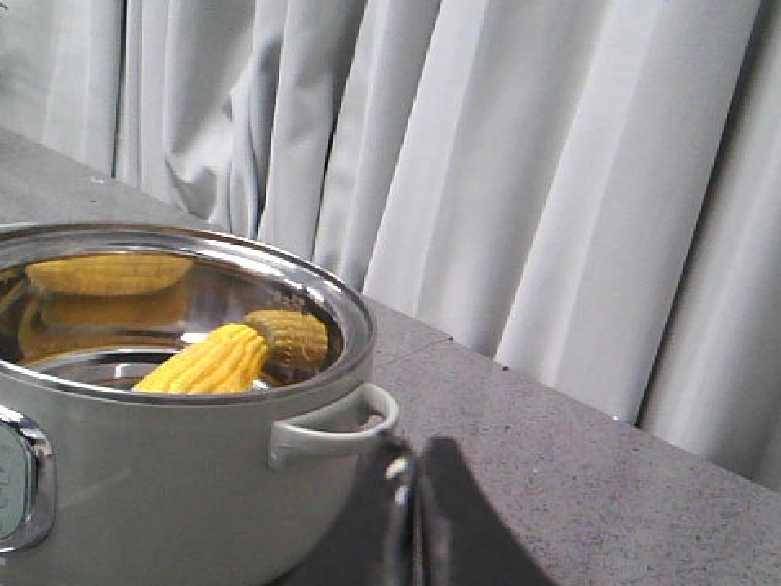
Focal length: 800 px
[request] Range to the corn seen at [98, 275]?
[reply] approximately 0.523 metres
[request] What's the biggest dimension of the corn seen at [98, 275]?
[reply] approximately 0.098 metres
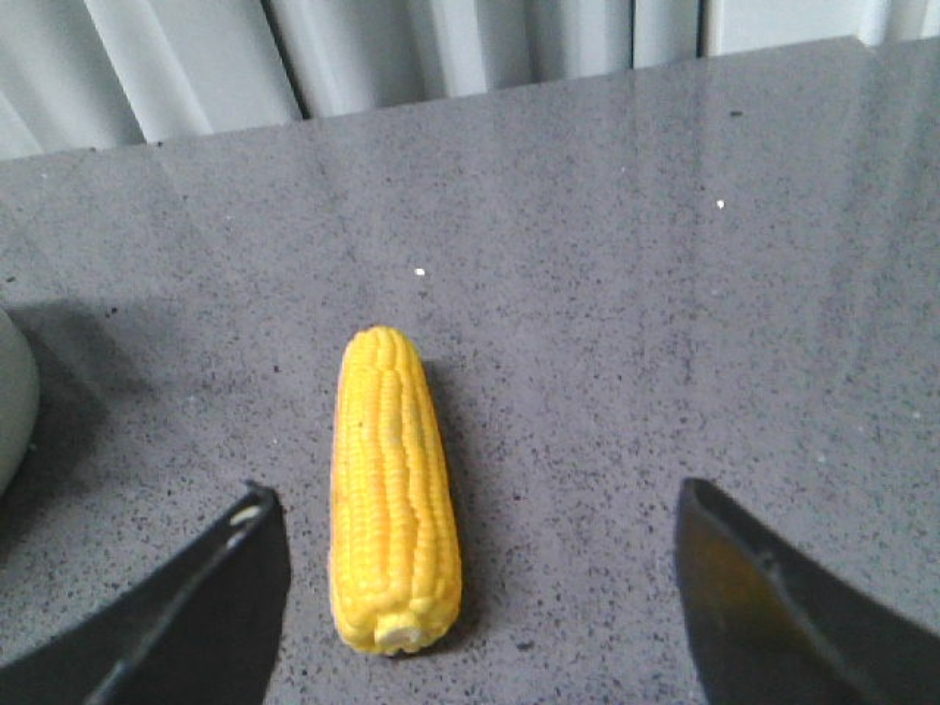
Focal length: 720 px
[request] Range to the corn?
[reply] approximately 0.257 metres
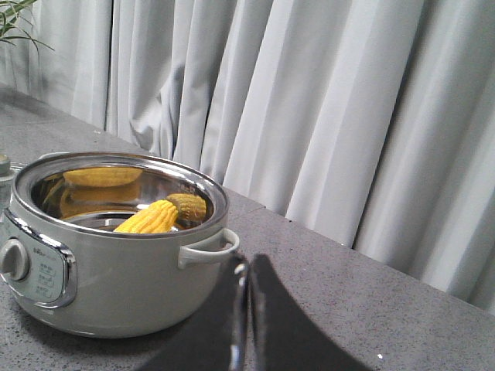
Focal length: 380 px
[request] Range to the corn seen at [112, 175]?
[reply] approximately 0.536 metres
